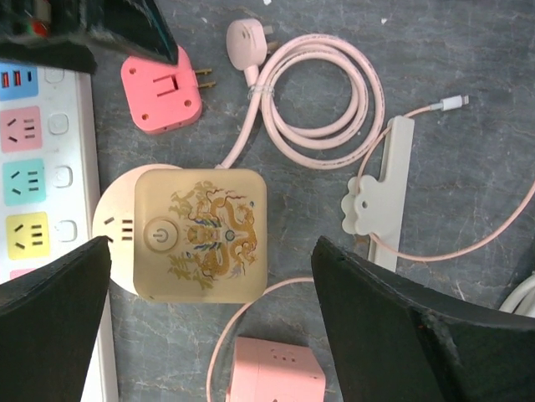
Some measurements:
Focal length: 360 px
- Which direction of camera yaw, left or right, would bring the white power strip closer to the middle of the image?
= left
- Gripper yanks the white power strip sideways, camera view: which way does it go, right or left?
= right
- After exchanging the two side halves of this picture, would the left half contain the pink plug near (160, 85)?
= no
